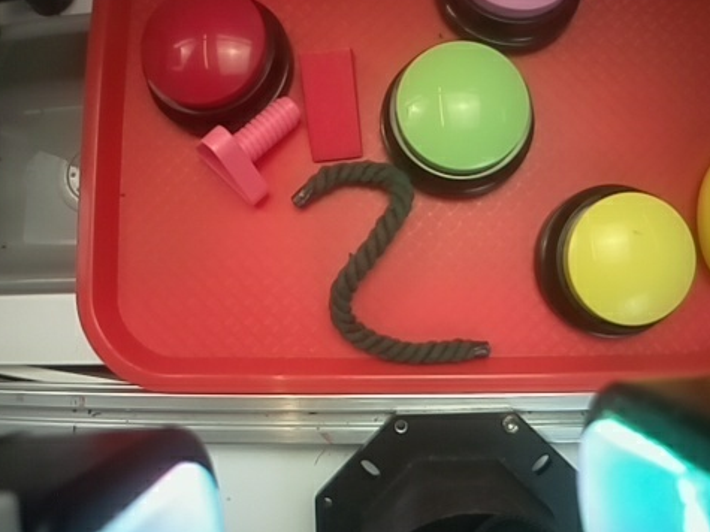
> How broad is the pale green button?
Roughly 3.0 in.
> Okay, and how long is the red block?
I'd put the red block at 2.4 in.
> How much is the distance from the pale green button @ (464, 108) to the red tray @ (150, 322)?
About 8.3 in apart.
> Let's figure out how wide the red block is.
Something like 1.2 in.
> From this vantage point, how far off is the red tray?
That's 11.0 in.
